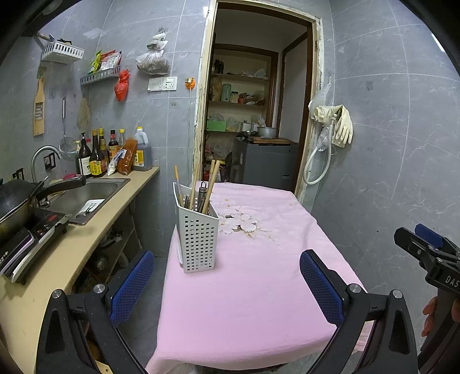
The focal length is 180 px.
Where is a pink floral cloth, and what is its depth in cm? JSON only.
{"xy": [251, 312], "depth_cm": 27.8}
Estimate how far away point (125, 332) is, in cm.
67.5
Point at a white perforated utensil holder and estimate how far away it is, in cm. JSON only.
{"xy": [197, 229], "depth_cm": 31.0}
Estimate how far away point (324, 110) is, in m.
0.799
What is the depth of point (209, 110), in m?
2.054
